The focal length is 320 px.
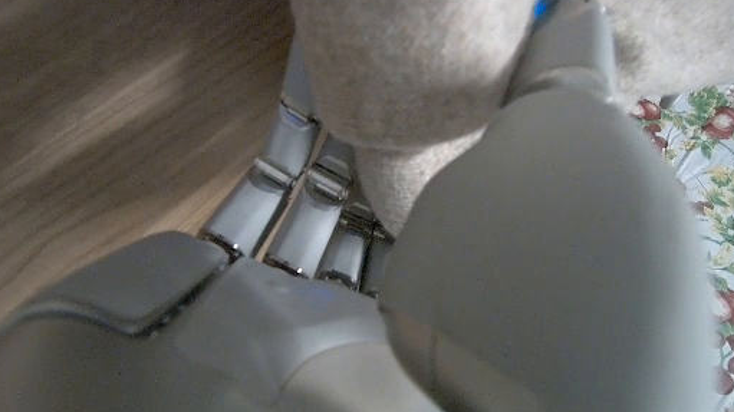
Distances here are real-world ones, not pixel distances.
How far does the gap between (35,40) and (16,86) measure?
0.64 inches

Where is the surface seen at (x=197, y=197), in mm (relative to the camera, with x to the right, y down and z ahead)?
(-102, -5, 196)

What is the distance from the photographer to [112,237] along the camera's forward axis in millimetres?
172

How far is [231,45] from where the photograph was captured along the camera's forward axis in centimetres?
14.9

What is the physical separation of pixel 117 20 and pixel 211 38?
0.034m

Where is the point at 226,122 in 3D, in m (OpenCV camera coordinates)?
(-0.076, -0.042, 0.175)

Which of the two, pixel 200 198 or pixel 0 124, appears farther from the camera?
pixel 200 198

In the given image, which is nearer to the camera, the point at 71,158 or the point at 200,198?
the point at 71,158

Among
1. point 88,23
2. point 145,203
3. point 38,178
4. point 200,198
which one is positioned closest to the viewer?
point 88,23

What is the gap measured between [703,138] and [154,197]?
1.052m

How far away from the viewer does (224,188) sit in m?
0.207

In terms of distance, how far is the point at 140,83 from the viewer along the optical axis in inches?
5.23

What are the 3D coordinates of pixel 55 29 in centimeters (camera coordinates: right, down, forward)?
(-10.0, -5.3, 10.6)

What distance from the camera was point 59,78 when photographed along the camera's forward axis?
4.51 inches

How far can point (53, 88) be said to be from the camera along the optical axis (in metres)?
0.115

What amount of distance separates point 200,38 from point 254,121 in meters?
0.054

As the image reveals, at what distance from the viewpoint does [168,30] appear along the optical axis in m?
0.127

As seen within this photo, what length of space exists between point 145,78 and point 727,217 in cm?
98.6

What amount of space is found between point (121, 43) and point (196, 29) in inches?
1.07

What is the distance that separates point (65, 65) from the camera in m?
0.113

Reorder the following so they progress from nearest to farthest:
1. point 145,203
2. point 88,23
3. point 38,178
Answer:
point 88,23, point 38,178, point 145,203

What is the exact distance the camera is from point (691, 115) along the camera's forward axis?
0.732m
